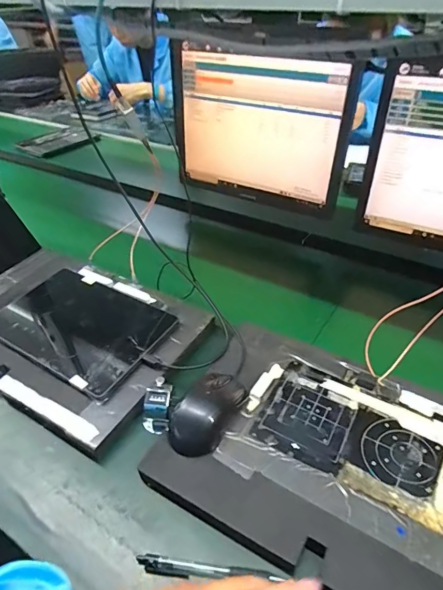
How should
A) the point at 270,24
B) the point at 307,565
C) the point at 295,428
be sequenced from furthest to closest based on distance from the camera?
the point at 295,428, the point at 270,24, the point at 307,565

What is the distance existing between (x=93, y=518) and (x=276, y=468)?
0.20 m

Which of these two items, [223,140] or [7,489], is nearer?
[7,489]

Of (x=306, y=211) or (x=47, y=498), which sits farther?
(x=306, y=211)

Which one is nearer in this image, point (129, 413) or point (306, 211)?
point (129, 413)

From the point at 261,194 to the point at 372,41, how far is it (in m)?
0.48

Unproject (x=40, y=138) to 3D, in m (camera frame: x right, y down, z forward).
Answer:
(-0.585, -0.504, 1.294)

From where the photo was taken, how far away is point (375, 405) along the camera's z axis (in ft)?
1.58

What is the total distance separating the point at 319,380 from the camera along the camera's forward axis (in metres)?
0.51

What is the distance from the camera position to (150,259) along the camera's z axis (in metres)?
0.81

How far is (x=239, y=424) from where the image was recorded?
0.46 meters

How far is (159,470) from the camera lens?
17.00 inches

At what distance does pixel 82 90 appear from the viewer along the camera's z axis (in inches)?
59.72

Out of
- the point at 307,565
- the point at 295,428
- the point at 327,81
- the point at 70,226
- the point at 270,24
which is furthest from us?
the point at 70,226

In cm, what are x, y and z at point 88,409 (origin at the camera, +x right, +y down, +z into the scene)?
(-16.2, 13.9, 48.2)

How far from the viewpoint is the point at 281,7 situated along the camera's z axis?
0.39m

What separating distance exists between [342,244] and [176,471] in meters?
0.57

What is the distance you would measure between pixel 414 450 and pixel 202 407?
234mm

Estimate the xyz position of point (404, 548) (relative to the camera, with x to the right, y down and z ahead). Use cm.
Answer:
(16.6, 23.0, 36.5)

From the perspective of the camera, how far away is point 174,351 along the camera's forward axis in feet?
1.81

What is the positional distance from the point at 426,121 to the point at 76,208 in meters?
0.79

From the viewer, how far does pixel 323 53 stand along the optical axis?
0.40 m

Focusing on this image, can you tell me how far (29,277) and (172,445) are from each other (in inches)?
16.02
